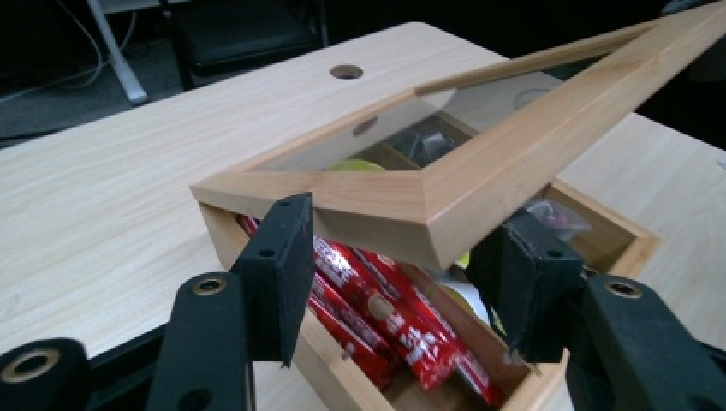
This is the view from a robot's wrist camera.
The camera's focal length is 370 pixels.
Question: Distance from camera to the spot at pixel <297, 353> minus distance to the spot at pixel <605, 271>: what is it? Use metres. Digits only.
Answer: -0.038

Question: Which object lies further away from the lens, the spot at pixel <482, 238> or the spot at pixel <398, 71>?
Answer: spot at pixel <398, 71>

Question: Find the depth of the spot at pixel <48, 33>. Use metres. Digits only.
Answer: 1.359

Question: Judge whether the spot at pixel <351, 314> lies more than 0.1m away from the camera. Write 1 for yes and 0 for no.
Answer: 1

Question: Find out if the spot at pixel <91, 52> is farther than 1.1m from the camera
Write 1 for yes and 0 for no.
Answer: 1

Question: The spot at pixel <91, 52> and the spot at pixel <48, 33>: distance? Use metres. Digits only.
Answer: 0.472

